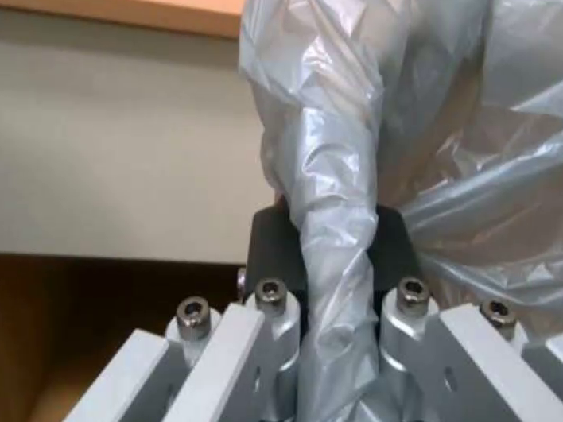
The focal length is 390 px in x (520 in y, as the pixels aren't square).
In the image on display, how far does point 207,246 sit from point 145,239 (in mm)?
49

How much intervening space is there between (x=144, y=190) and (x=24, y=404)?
11.18 inches

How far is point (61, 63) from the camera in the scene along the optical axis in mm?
259

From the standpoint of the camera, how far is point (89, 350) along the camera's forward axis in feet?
1.743

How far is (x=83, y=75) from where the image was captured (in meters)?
0.264

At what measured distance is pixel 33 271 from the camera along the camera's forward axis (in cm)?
43.3

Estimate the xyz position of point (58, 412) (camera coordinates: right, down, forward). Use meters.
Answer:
(-0.265, 0.180, 0.466)

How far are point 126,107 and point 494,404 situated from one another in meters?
0.266

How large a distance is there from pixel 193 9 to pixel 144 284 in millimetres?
472

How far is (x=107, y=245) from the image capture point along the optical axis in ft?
1.026

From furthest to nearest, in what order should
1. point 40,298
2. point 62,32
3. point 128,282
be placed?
1. point 128,282
2. point 40,298
3. point 62,32

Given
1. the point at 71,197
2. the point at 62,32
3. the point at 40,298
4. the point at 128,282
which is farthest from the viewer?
the point at 128,282

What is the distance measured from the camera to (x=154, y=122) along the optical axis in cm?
28.1

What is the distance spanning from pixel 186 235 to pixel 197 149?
0.190 ft

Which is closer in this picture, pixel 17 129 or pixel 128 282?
pixel 17 129

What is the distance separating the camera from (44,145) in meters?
0.278

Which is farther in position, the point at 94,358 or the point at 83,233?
the point at 94,358

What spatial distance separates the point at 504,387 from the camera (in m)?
0.068

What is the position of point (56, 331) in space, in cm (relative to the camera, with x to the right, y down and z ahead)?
(-29.2, 11.7, 50.7)

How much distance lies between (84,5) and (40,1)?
0.026m

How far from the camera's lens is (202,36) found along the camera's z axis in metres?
0.260

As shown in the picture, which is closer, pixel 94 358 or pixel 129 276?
pixel 94 358

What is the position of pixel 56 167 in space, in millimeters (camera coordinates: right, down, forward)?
(-165, -24, 285)
